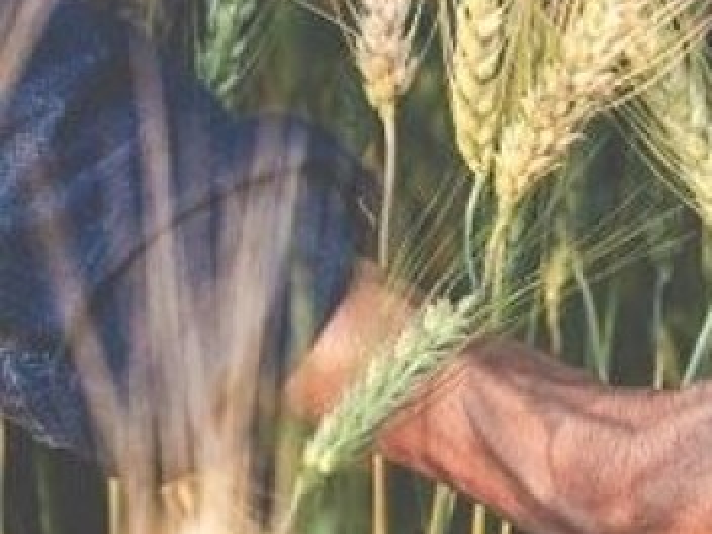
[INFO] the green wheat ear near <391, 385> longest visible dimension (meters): 0.07
